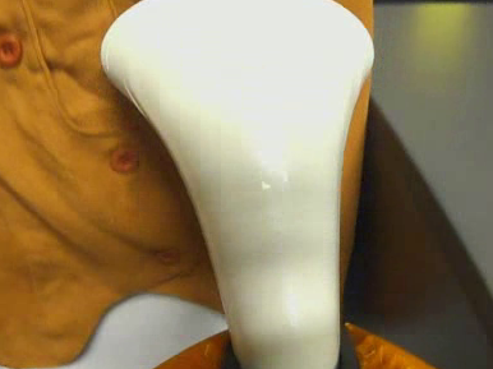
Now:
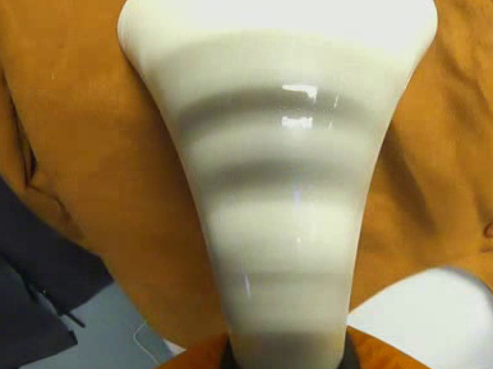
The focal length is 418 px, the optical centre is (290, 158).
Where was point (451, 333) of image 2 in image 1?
hidden
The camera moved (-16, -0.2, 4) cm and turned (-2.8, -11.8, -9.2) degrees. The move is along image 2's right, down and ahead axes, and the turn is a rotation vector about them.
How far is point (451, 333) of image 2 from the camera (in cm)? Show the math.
In image 1: hidden, so can't triangulate
Estimated depth ≈ 31.0 cm
